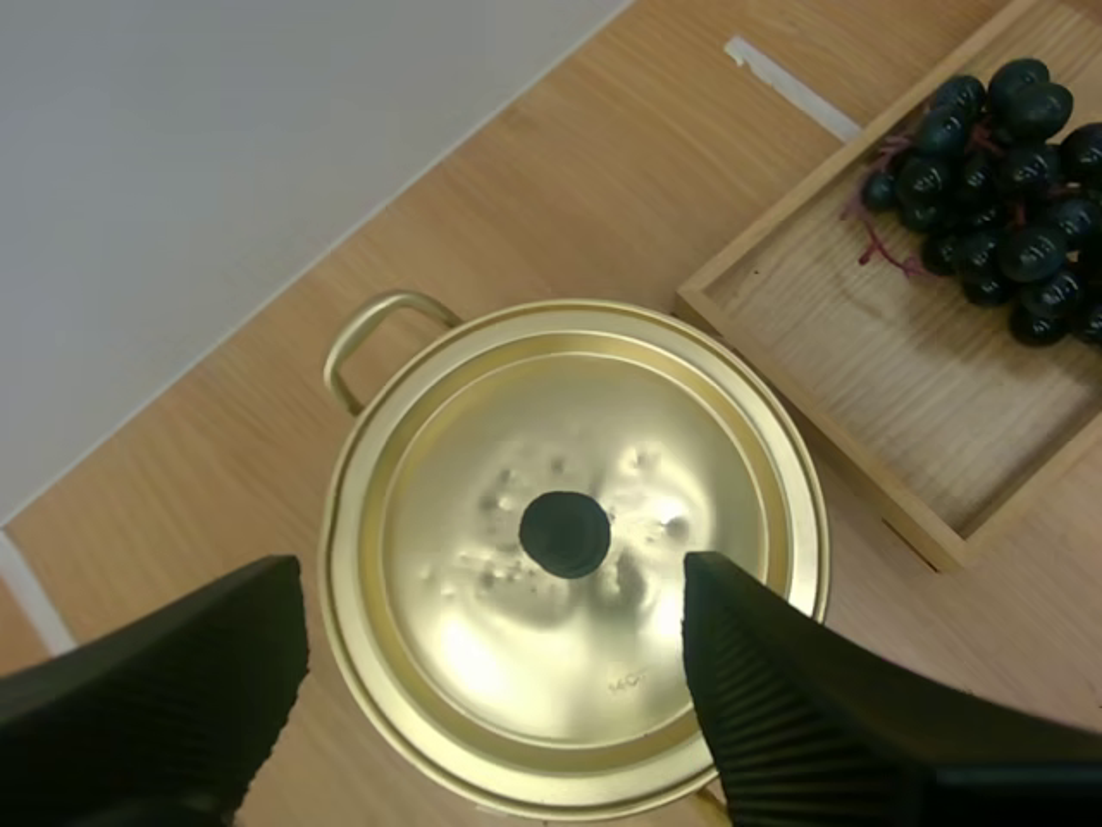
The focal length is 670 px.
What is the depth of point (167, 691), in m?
0.077
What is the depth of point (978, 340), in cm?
29.0
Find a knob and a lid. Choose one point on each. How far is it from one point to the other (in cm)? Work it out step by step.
Knob: at (565, 533), depth ≈ 20.0 cm
Lid: at (687, 448), depth ≈ 23.1 cm
Difference across the image ≈ 4.8 cm
Depth difference = 23.1 - 20.0 = 3.1 cm
Distance = √(difference across the image² + depth difference²) = √(4.8² + 3.1²) = 5.7 cm
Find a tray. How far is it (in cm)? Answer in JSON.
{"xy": [860, 364], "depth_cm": 29.4}
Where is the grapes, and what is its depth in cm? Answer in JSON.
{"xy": [997, 155], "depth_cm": 26.2}
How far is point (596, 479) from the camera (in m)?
0.228
